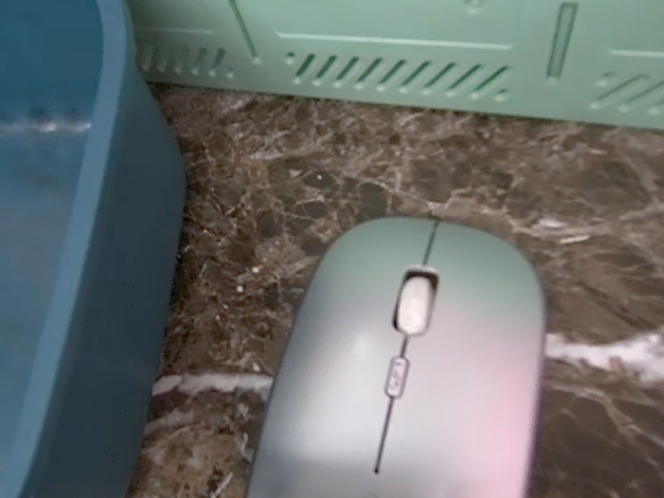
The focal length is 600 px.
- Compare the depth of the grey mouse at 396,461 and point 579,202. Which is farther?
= point 579,202
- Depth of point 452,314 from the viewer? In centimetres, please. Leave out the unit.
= 14.1
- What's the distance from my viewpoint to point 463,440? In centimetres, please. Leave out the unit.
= 12.9
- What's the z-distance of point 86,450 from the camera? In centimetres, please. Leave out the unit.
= 12.1
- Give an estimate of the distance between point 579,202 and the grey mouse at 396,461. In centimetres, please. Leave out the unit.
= 8.2
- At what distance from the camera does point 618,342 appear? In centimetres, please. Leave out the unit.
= 15.4
